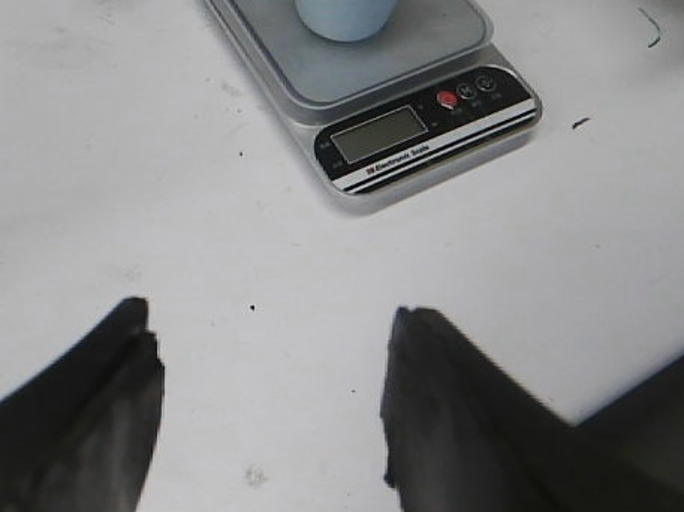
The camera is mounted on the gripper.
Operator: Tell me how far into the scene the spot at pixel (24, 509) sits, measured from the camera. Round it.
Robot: 3 inches
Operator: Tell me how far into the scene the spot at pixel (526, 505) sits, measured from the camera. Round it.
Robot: 3 inches
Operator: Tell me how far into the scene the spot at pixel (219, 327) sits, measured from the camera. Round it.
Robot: 15 inches
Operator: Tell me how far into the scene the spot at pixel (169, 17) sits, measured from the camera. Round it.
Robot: 18 inches
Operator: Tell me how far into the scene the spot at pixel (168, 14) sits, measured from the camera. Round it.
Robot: 18 inches
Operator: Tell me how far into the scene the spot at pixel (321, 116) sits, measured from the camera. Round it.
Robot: 16 inches
